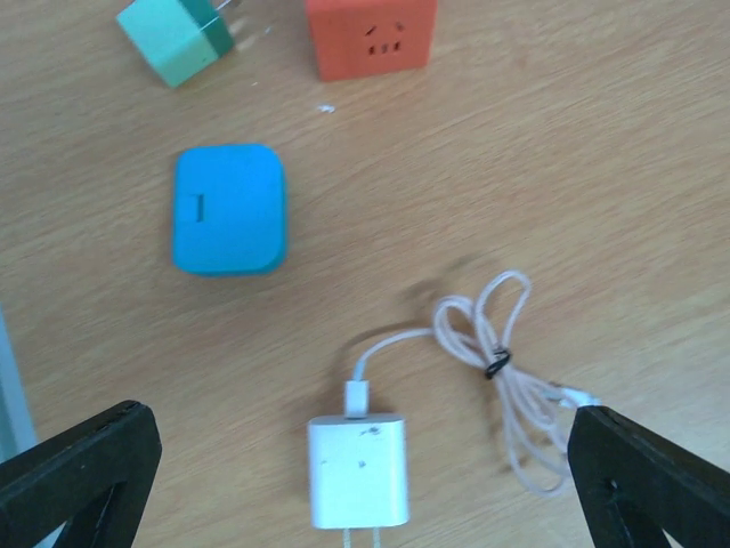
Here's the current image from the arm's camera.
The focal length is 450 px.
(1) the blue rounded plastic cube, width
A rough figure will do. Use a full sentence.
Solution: The real width of the blue rounded plastic cube is roughly 56 mm.
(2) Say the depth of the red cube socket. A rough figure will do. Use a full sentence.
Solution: Looking through the camera, the red cube socket is about 212 mm away.
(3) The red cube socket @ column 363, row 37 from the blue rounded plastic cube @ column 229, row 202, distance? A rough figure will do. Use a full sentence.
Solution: Measured in 3D, the distance from the red cube socket @ column 363, row 37 to the blue rounded plastic cube @ column 229, row 202 is 102 mm.
